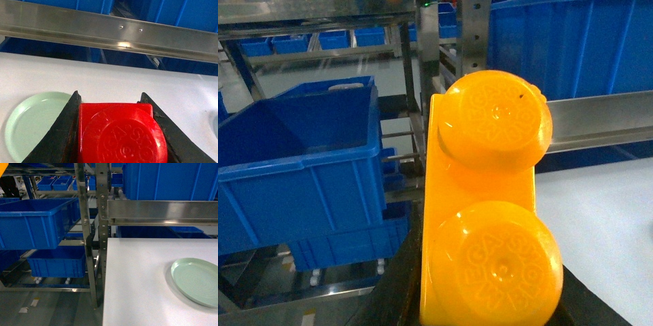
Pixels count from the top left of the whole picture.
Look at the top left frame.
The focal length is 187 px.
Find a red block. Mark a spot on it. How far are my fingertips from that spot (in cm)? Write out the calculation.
Where the fingertips would meet: pixel (108, 97), depth: about 10.1 cm
Red block: pixel (120, 132), depth: about 6.5 cm
Forward = object depth - fingertip depth = 6.5 - 10.1 = -3.6 cm
Right of the fingertips: about 0.1 cm
Down from the fingertips: about 0.4 cm
Total distance = sqrt(forward^2 + right^2 + down^2) = sqrt((-3.6)^2 + 0.1^2 + 0.4^2) = 3.6 cm
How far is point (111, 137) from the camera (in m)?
0.064
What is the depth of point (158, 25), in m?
0.519
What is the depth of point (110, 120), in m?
0.068
